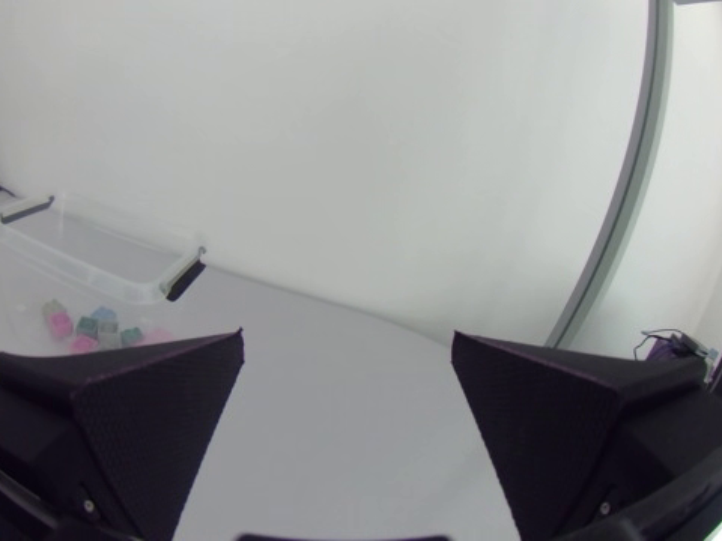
measured depth of the spot at pixel (378, 350) - 659 millimetres
depth order the spot at pixel (394, 436) vs the spot at pixel (388, 244) - farther - the spot at pixel (388, 244)
the spot at pixel (500, 374) camera depth - 76 millimetres
